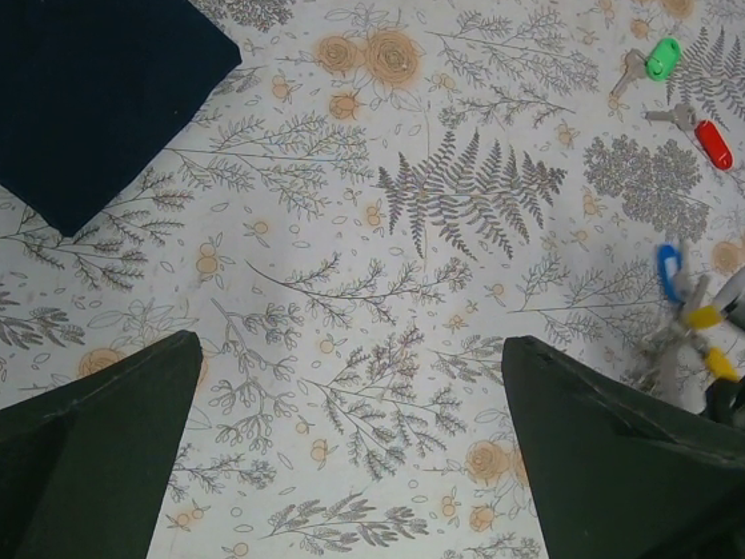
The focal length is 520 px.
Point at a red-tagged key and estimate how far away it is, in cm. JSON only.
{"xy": [709, 136], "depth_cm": 44.9}
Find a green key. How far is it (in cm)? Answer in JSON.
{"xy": [665, 56], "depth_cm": 44.7}
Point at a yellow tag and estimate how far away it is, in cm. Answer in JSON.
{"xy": [700, 320], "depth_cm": 41.5}
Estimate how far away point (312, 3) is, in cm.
37.1
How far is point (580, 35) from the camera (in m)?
0.431
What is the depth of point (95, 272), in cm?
31.3
